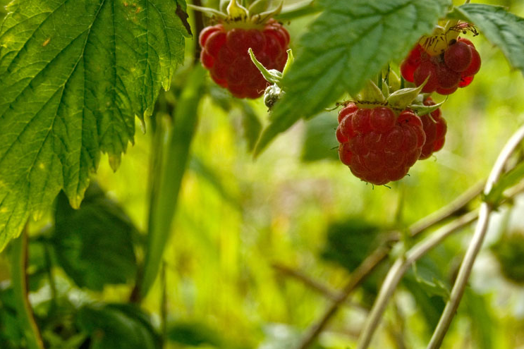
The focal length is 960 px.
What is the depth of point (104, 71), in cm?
17.2
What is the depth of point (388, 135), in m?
0.180
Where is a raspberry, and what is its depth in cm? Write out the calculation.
Location: (238, 57)
Opposite edges: (202, 63), (286, 48)
Size in pixels = sqrt((286 - 202)^2 + (63 - 48)^2) = 85 px
Actual size: about 1.9 cm
Distance from the camera = focal length * actual size / size in pixels = 960 * 1.9 / 85 = 21.5 cm
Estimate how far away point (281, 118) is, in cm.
14.5
